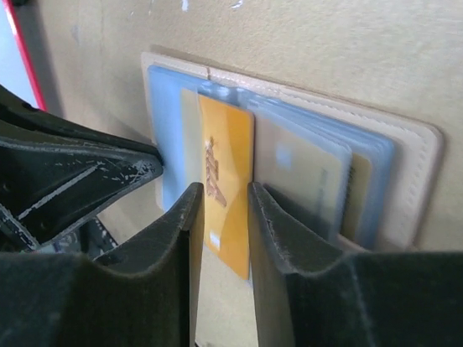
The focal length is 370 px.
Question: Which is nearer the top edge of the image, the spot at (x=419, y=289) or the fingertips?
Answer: The fingertips are nearer the top of the image than the spot at (x=419, y=289).

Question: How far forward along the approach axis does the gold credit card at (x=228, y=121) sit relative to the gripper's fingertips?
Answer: Moving straight along its axis, the tool tip reaches the level of the gold credit card at (x=228, y=121) after 2.9 cm.

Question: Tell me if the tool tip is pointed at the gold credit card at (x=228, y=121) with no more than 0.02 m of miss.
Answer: yes

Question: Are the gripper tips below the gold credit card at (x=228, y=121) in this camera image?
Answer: Yes.

